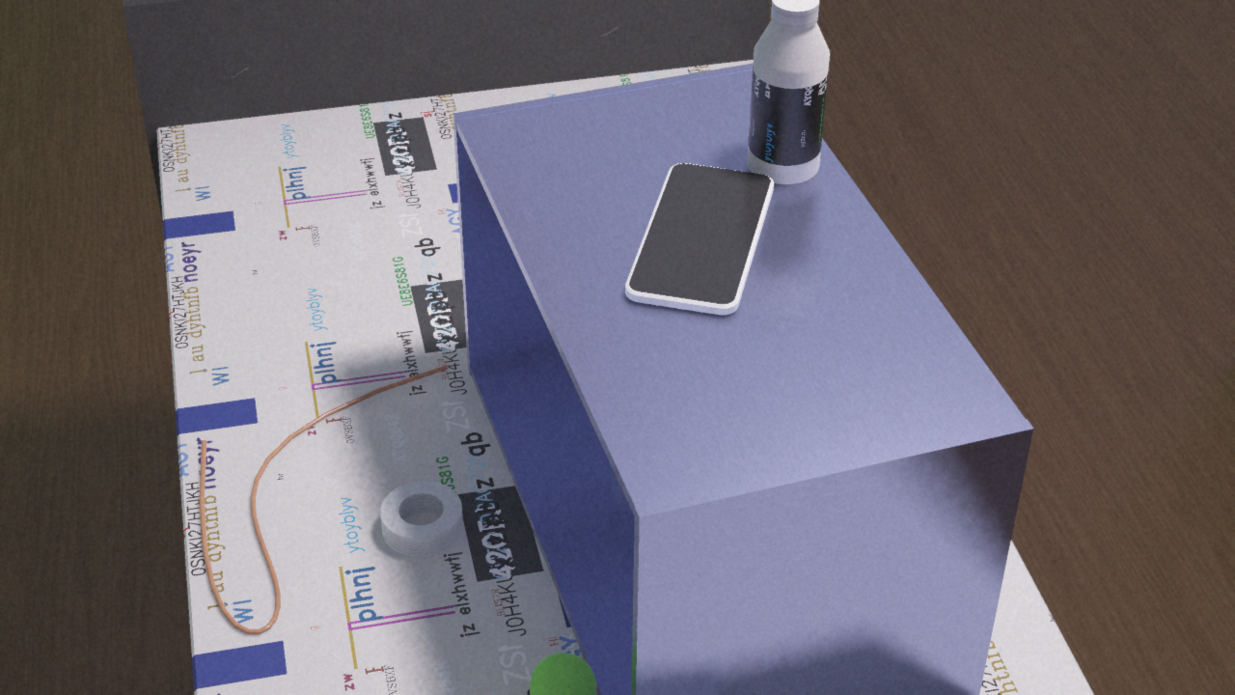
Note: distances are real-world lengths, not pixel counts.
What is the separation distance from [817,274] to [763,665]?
0.807ft

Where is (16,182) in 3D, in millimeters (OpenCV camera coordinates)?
(-938, -257, 2921)

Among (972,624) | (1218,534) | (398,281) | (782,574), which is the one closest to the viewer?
(782,574)

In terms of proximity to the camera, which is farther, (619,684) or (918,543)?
(619,684)

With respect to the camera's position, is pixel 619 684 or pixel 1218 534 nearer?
pixel 619 684

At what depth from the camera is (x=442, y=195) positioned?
1.651m

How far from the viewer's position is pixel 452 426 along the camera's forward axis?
1421 mm

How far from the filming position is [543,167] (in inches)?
49.94

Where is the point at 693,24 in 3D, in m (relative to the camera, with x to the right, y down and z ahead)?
(0.072, -0.308, 1.787)

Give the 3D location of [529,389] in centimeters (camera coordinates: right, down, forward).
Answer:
(-6.8, 3.2, 144.1)

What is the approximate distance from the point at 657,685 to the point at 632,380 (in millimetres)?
182

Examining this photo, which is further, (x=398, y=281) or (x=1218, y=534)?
(x=1218, y=534)

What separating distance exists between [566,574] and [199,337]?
40.0 centimetres

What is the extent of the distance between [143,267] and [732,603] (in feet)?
6.100

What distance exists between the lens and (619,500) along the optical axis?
134.9cm

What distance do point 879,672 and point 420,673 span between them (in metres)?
0.302

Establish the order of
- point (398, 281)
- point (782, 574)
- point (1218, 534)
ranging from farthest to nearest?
point (1218, 534)
point (398, 281)
point (782, 574)

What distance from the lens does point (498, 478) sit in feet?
4.519

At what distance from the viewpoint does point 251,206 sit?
5.369ft

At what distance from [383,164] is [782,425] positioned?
0.718 m

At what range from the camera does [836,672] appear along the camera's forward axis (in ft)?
3.799

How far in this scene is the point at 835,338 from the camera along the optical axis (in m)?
1.132

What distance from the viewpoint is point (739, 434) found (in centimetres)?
106.6
